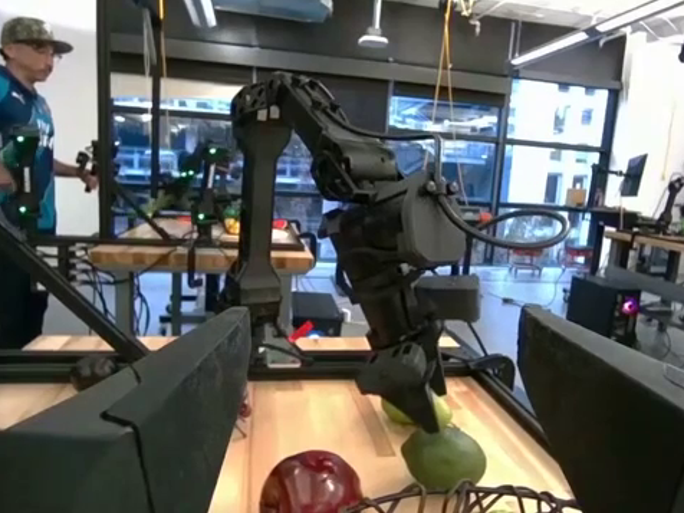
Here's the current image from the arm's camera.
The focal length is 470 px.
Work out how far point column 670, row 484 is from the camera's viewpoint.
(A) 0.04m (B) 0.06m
B
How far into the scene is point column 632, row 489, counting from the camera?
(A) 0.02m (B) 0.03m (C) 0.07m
C
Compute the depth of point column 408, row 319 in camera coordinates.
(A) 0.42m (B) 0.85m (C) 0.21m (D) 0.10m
A
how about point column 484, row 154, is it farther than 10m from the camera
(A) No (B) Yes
A
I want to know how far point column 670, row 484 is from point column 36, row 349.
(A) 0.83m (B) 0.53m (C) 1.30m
A
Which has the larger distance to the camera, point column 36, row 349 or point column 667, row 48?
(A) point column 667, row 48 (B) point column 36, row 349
A
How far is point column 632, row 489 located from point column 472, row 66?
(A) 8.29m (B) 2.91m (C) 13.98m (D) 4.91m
D
